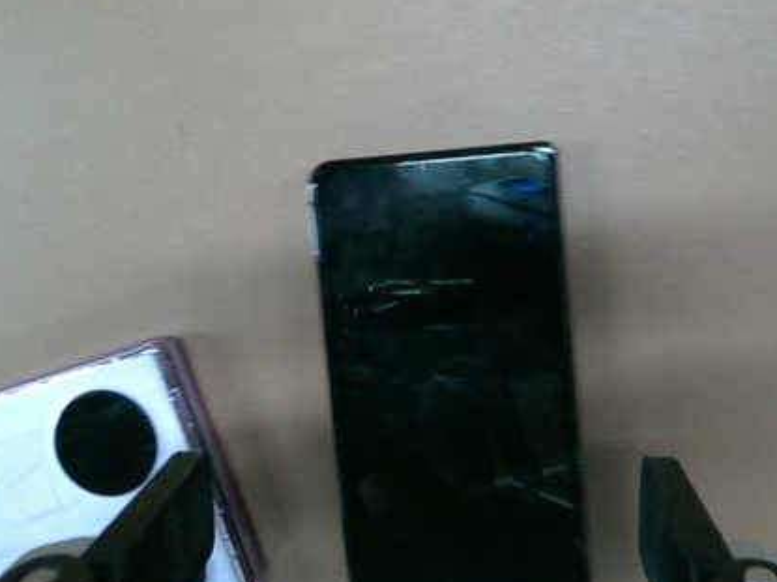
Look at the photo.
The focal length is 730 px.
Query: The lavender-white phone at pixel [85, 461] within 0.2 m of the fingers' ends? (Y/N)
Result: Y.
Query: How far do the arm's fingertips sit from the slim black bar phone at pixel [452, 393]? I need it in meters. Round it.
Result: 0.04 m.
